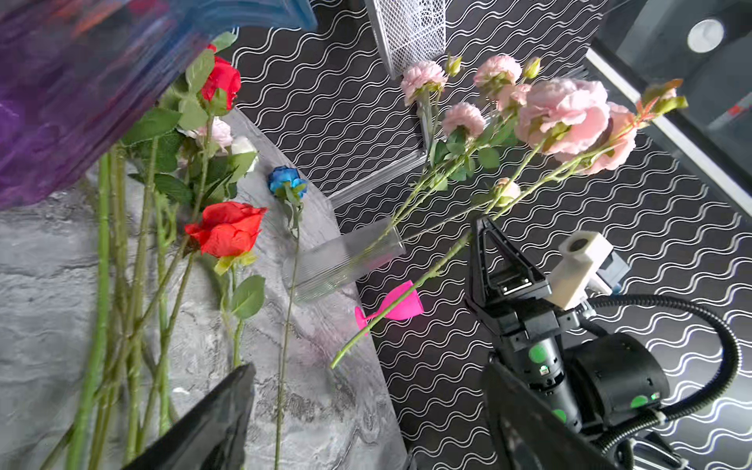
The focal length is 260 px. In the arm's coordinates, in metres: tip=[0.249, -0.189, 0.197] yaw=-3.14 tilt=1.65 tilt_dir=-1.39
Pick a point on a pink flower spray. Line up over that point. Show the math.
Pink flower spray: at (570, 118)
Where the gripper would land: below the picture
Error right in the picture ≈ -0.001 m
Error up in the picture ≈ 0.184 m
Picture right, in the arm's axes = (cos(yaw), sin(yaw)) = (cos(-3.14), sin(-3.14)) = (-1.000, -0.002)
Picture up, in the arm's axes = (-sin(yaw), cos(yaw)) = (0.002, -1.000)
Move = error right × picture right + error up × picture up = -0.001 × (-1.000, -0.002) + 0.184 × (0.002, -1.000) = (0.001, -0.184) m
Goal = tip + move = (0.249, -0.189) + (0.001, -0.184) = (0.250, -0.373) m
Length of the move = √(0.001² + (-0.184)²) = 0.184 m
Lined up to begin with (within 0.02 m)? 0.184 ≥ 0.02, so no
